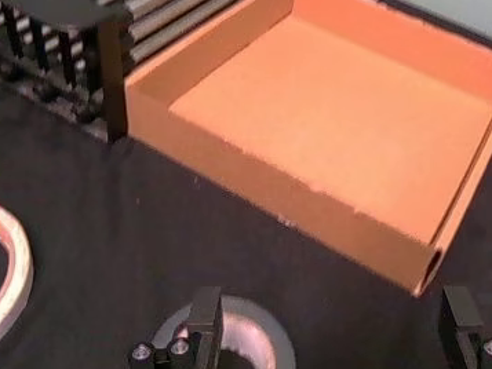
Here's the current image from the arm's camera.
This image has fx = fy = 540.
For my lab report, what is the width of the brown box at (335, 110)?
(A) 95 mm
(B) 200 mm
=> (B) 200 mm
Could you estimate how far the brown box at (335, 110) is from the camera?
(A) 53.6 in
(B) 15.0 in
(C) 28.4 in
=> (B) 15.0 in
